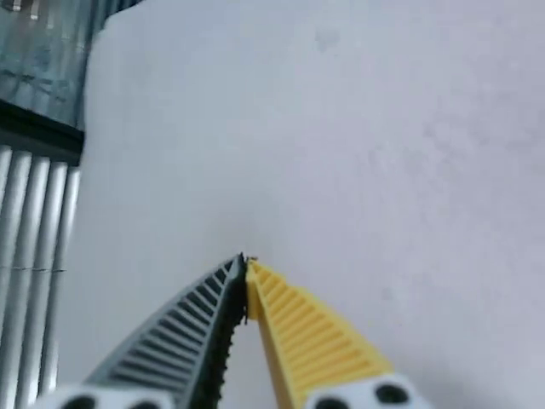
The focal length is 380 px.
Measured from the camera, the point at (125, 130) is 49.1 cm away.
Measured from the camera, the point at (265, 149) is 34.4 cm away.
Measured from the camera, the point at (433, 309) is 23.7 cm away.
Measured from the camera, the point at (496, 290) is 21.9 cm away.
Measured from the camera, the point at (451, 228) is 23.9 cm away.
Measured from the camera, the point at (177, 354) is 8.6 cm away.
